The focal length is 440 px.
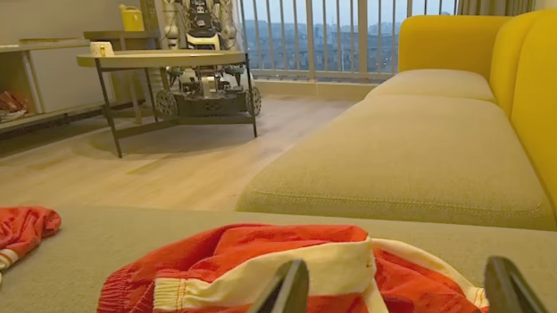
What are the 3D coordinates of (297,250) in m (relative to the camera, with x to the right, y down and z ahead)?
(0.012, 0.058, 0.278)

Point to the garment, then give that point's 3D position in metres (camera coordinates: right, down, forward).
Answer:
(228, 247), at (-0.035, 0.065, 0.331)

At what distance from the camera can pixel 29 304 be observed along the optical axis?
16.55 inches

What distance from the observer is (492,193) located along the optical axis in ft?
2.281

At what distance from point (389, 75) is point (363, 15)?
54.2cm

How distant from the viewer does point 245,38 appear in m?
4.316

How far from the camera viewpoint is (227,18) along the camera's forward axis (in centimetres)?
316.3

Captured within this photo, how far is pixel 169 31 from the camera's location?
10.275ft

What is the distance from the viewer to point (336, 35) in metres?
4.009

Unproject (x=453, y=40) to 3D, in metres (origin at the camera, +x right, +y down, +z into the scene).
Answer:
(1.042, -0.710, 2.609)

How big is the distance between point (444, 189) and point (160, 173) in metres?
1.581

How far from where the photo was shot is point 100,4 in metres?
3.451

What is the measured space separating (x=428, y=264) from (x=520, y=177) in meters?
0.530

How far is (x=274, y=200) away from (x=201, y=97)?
243.4cm

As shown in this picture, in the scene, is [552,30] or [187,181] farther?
[187,181]

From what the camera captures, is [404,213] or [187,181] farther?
[187,181]

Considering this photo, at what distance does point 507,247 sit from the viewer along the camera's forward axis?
424 millimetres

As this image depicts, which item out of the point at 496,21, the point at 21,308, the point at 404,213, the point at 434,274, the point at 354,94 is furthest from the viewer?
the point at 354,94
